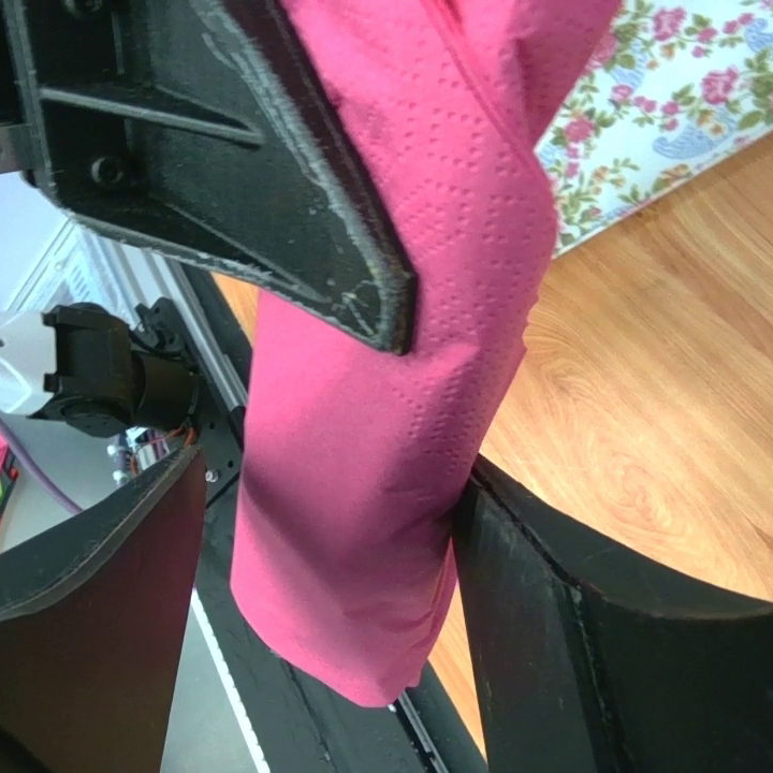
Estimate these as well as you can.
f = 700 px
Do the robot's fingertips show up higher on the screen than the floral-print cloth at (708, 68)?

no

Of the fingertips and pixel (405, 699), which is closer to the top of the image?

the fingertips

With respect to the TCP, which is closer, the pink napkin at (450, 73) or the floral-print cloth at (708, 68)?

the pink napkin

